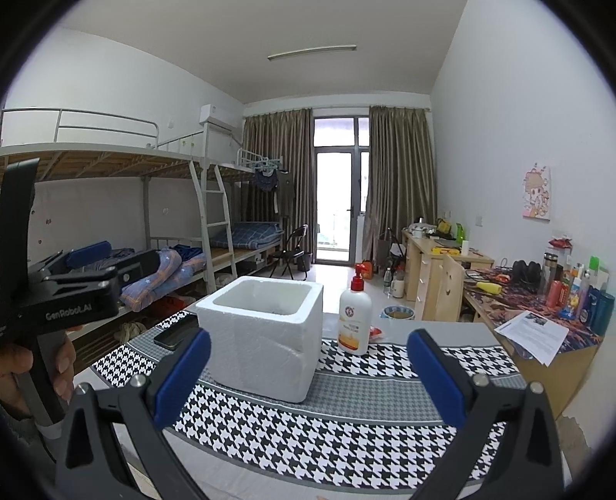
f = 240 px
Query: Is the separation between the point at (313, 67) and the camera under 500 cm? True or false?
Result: true
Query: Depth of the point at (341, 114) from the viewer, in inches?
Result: The distance between the lens and the point at (341, 114) is 135.5 in.
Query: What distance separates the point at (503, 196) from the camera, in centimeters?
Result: The camera sees the point at (503, 196) at a depth of 123.6 cm.
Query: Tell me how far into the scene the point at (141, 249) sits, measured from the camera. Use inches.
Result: The z-distance from the camera to the point at (141, 249) is 88.2 in.
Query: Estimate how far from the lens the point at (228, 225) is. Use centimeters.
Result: Along the camera's viewing axis, the point at (228, 225) is 217.1 cm out.
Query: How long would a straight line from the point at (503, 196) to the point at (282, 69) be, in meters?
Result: The real-world distance between the point at (503, 196) and the point at (282, 69) is approximately 3.274 m.
